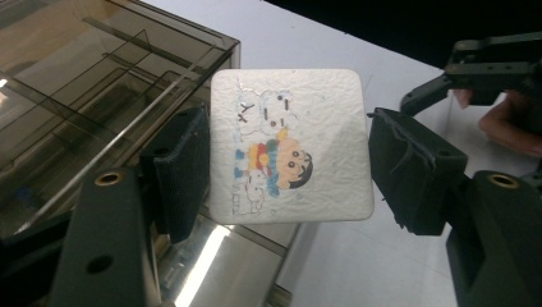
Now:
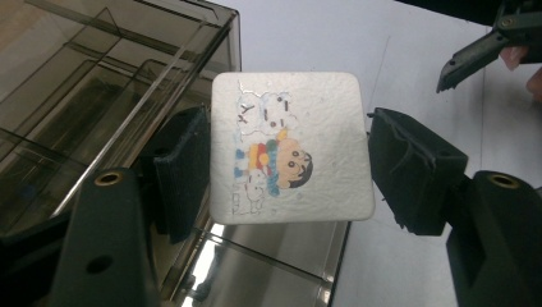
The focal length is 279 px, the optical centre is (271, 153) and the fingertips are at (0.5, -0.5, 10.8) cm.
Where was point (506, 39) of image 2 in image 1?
[450, 81]
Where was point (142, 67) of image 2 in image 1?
[162, 76]
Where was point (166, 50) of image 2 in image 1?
[183, 64]
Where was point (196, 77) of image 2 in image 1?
[200, 85]
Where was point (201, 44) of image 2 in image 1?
[209, 61]
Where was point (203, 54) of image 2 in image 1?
[209, 68]
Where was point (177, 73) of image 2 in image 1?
[186, 82]
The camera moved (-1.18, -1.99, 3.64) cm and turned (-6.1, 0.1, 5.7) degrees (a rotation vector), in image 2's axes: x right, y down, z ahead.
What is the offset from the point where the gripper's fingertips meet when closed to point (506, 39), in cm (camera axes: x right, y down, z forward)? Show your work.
In image 1: (450, 81)
Lens distortion: small
Corrected for the turn = (450, 81) rotated by (6.1, -0.1, -5.7) degrees = (446, 30)
Parallax in x = 446 − 506 = -60 px
Pixels from centre = 446 − 271 = 175 px
Depth = (focal length × move right − pixels from centre × move ahead) / parallax = (279 × (-1.18) − 175 × 3.64) / (-60) = (-329.22 − 637) / (-60) = -966.22 / (-60) = 16.1 cm
Right of the camera ≈ 13.8 cm
Down from the camera ≈ -6.7 cm
Offset = (right, down, depth) − fingertips = (13.8, -6.7, 16.1) − (0.5, -0.5, 10.8) = (13.3, -6.2, 5.3) cm
Between the fingers? no
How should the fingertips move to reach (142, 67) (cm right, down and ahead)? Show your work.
In image 1: (162, 76)
Lens distortion: small
Corrected for the turn = (162, 76) rotated by (6.1, -0.1, -5.7) degrees = (149, 55)
Parallax in y = 55 − 67 = -12 px
Pixels from centre = 55 − 153 = -98 px
Depth = (focal length × move down − pixels from centre × move ahead) / parallax = (279 × (-1.99) − (-98) × 3.64) / (-12) = (-555.21 − (-356.72)) / (-12) = -198.49 / (-12) = 16.5 cm
Right of the camera = (x − centre x) × depth / focal length = (142 − 271) × 16.5 / 279 = -7.6 cm
Down from the camera = (y − centre y) × depth / focal length = (67 − 153) × 16.5 / 279 = -5.1 cm
Offset = (right, down, depth) − fingertips = (-7.6, -5.1, 16.5) − (0.5, -0.5, 10.8) = (-8.1, -4.6, 5.7) cm
Between the fingers? no
